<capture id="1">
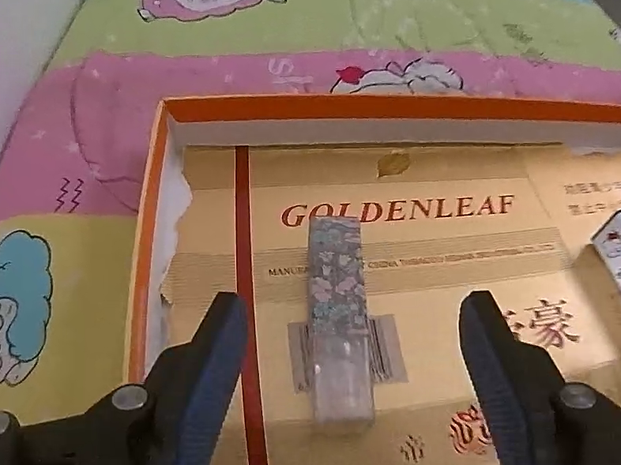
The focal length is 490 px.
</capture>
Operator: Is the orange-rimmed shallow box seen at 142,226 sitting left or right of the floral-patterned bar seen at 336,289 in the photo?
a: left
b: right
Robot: a
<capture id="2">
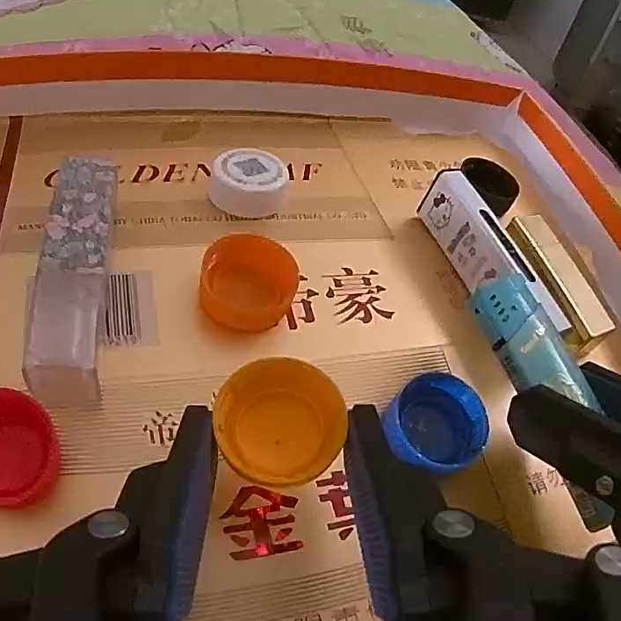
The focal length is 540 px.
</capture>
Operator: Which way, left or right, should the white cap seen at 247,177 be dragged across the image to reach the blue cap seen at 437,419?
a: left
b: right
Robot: b
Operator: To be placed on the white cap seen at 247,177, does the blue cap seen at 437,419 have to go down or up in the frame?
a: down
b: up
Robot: b
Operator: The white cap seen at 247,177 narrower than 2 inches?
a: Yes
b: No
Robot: a
